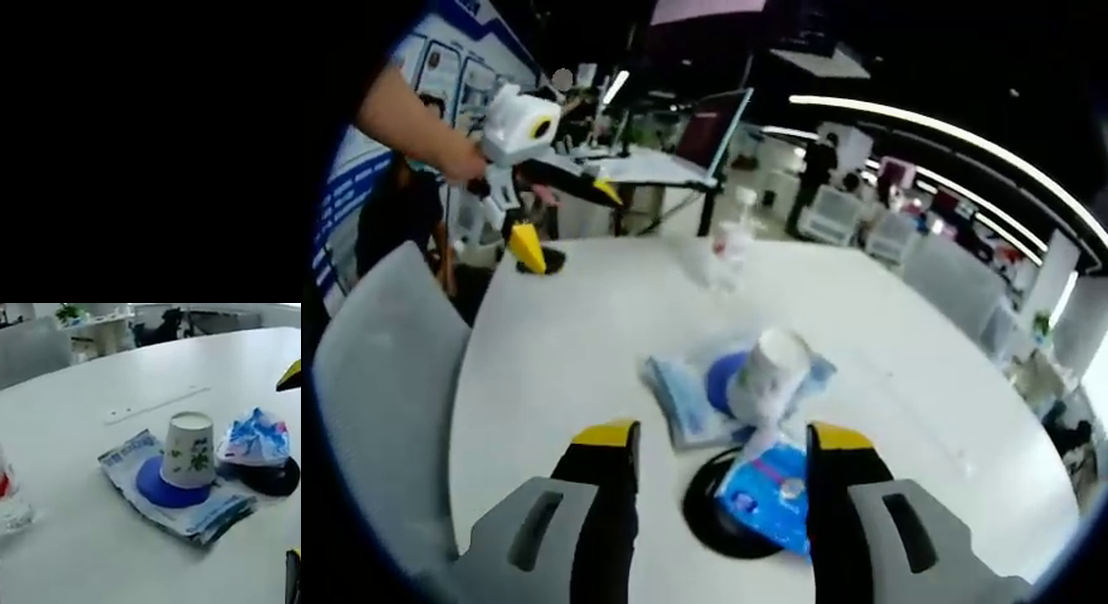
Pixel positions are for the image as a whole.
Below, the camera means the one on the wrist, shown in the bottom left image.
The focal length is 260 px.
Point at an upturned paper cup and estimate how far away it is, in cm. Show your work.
Location: (188, 451)
Edge pixels: (187, 412), (187, 489)
Size in the image = 489 − 412 = 77 px
Real size ≈ 9.6 cm
Distance = focal length × real size / size in the image = 260 × 9.6 / 77 = 32.4 cm
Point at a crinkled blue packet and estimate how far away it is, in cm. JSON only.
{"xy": [256, 439], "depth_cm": 30.8}
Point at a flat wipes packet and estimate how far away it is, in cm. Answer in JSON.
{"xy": [197, 518], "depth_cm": 27.8}
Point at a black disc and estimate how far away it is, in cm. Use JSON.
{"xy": [274, 479], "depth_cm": 31.5}
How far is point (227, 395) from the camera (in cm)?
58.9
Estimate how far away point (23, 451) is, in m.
0.478
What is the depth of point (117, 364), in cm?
92.6
